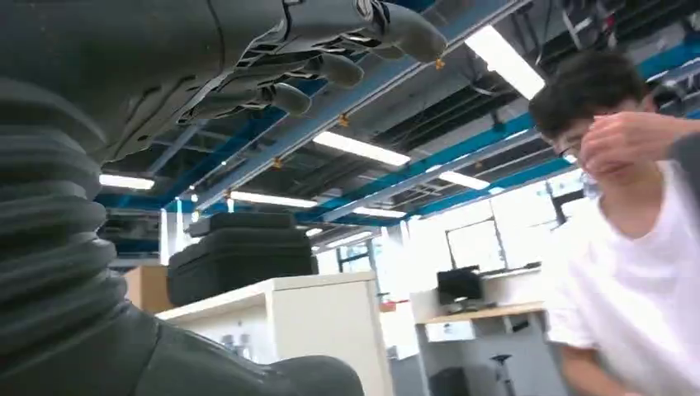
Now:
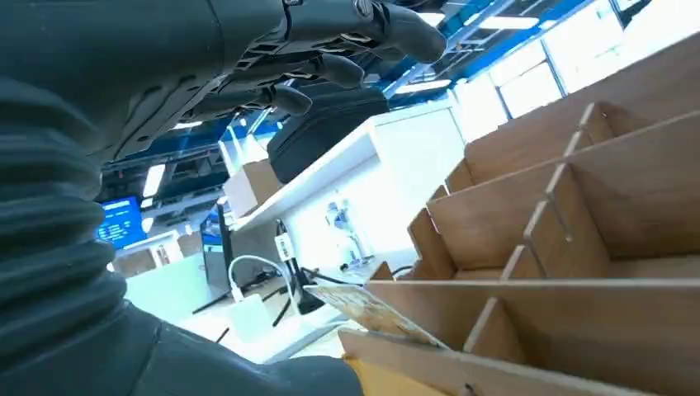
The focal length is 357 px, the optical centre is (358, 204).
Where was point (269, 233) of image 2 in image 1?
hidden
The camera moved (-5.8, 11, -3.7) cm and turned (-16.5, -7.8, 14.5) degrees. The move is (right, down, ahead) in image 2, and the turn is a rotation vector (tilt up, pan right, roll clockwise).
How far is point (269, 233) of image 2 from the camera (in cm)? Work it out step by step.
Match in image 1: hidden, so can't triangulate
Depth ≈ 127.1 cm
